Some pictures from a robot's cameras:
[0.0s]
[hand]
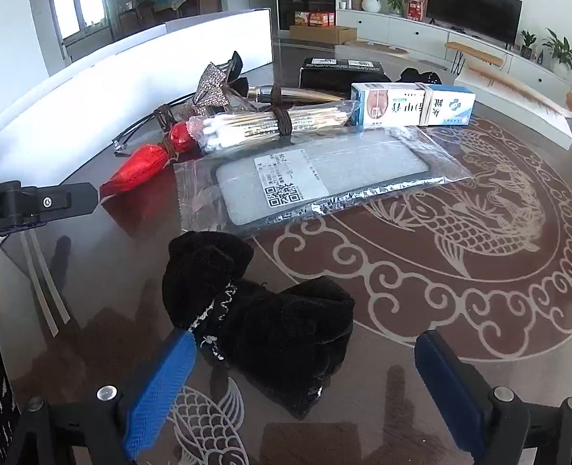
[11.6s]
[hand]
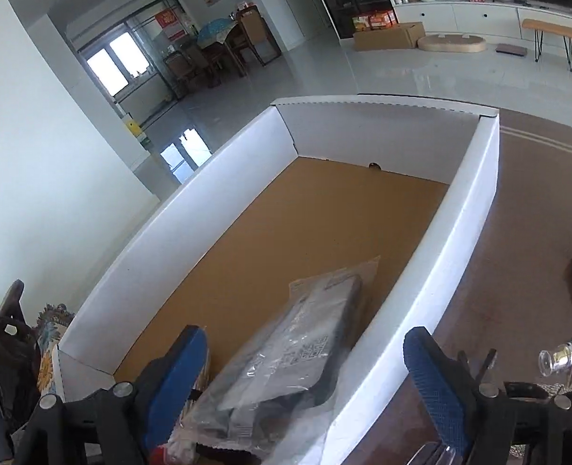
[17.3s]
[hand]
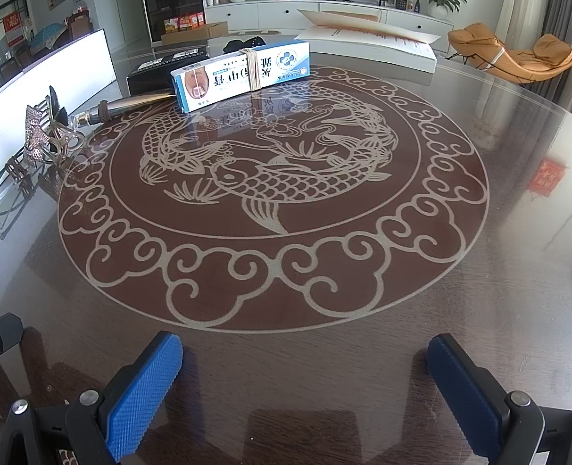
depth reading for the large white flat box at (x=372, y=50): 33.9 centimeters
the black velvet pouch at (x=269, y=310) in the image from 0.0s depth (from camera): 10.9 centimeters
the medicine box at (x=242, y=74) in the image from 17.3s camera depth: 25.2 centimeters
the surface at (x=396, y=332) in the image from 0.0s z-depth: 13.2 centimeters
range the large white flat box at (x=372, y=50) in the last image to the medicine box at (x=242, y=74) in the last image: 21.1 centimeters
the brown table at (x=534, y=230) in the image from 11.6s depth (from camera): 20.6 centimeters
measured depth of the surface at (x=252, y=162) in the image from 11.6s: 39.6 centimeters
